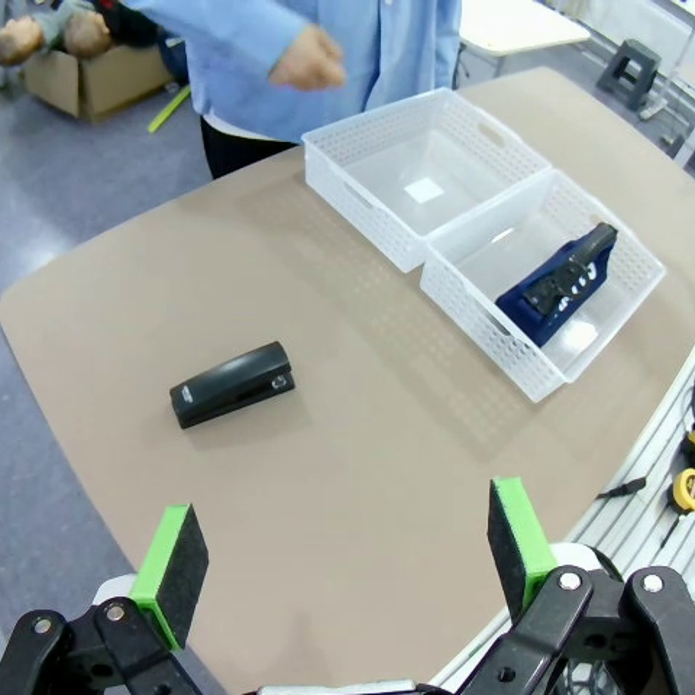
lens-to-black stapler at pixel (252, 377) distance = 47.7 centimeters
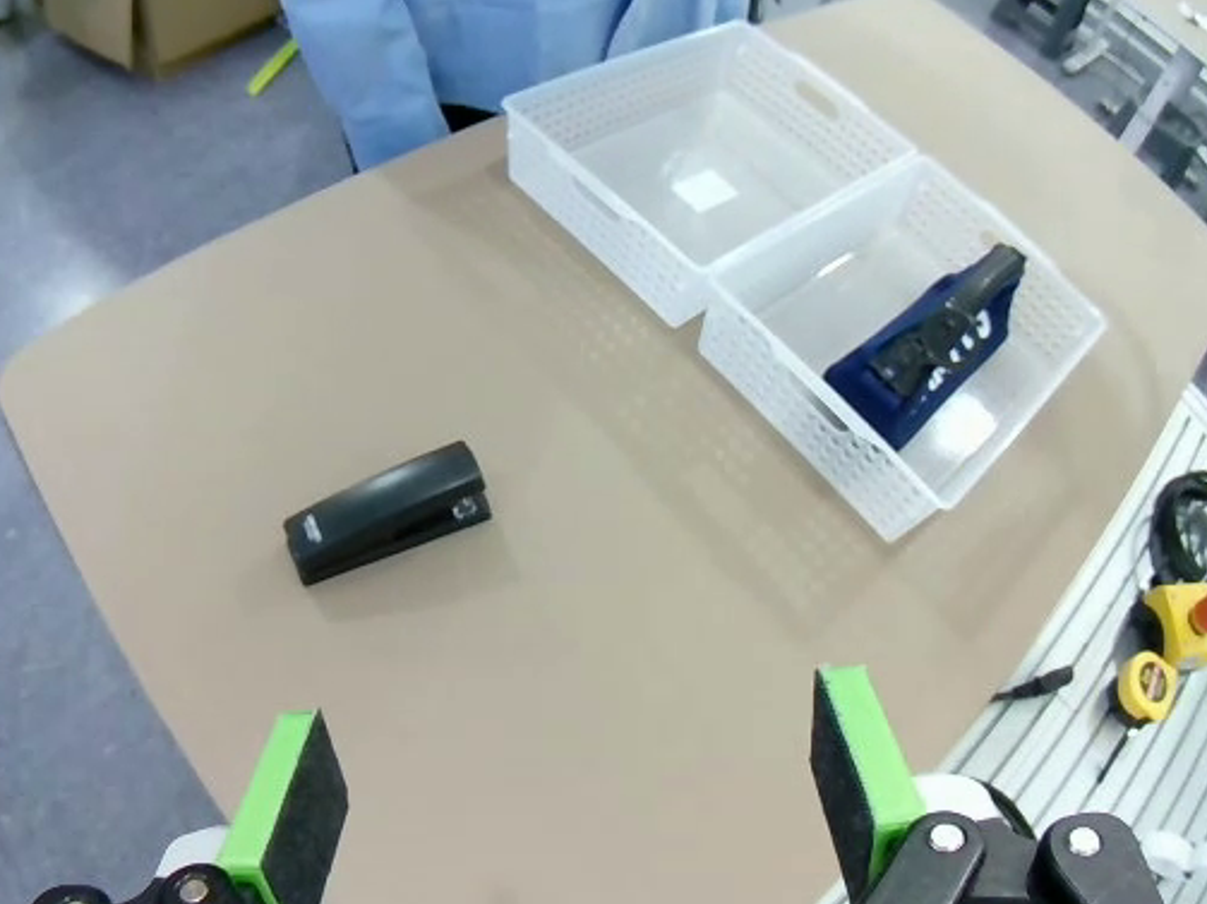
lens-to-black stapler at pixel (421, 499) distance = 47.8 centimeters
